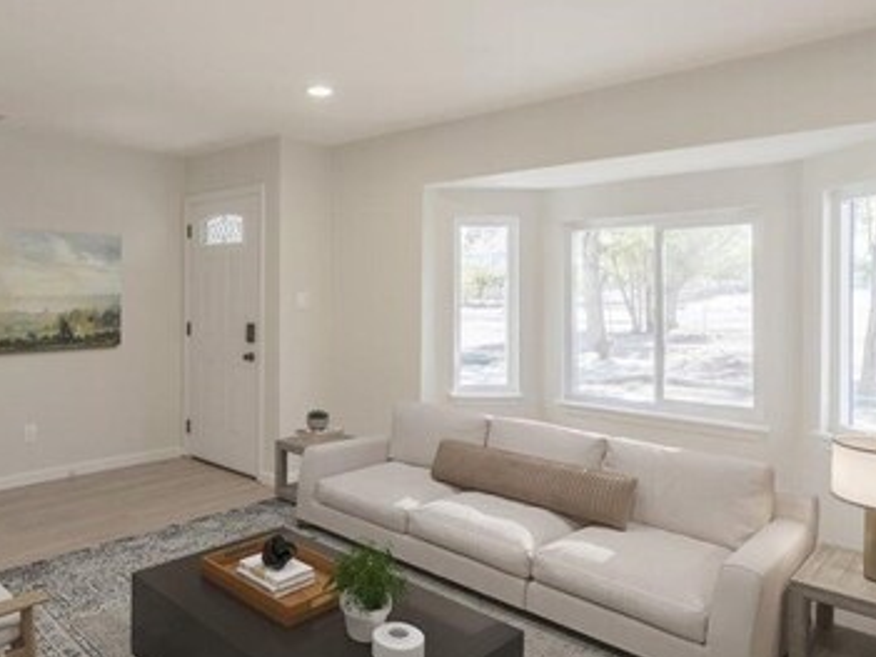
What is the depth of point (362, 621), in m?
2.209
